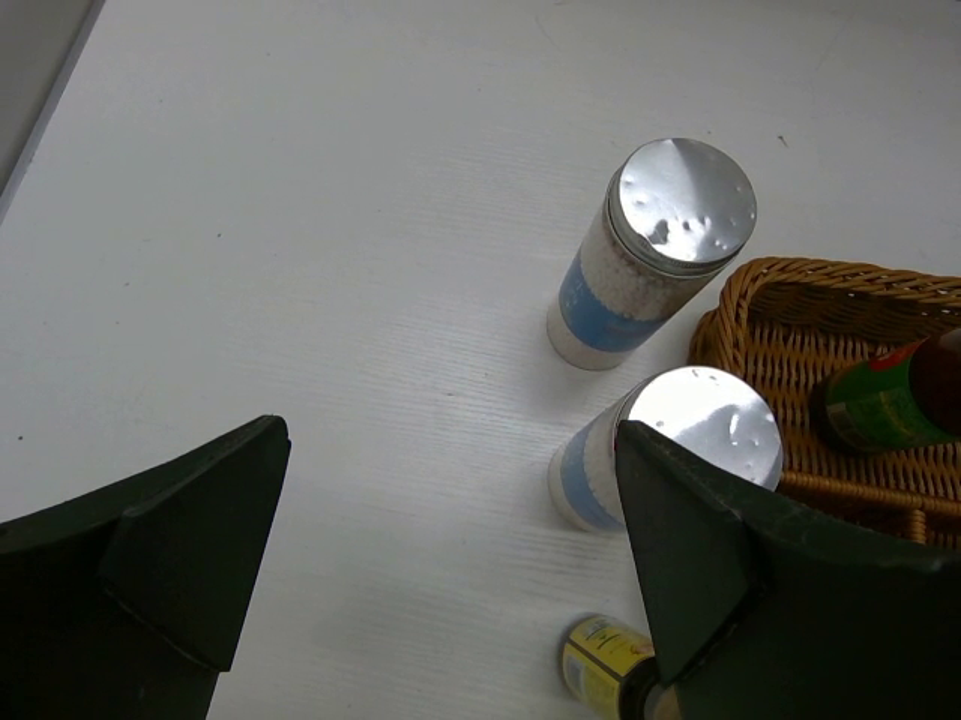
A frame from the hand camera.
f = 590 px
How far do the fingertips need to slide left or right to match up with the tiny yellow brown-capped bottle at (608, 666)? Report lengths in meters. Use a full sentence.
The TCP must translate sideways to align with the tiny yellow brown-capped bottle at (608, 666), by 0.064 m to the right.
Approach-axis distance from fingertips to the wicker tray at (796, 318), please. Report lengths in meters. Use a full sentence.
The approach depth from the fingertips to the wicker tray at (796, 318) is about 0.172 m.
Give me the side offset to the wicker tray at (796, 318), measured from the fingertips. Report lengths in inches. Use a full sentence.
Measured sideways from the fingers, the position of the wicker tray at (796, 318) is 8.1 in to the right.
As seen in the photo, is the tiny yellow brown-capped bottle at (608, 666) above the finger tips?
No.
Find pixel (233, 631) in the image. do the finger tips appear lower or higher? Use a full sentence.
In the image, the finger tips appear higher than pixel (233, 631).
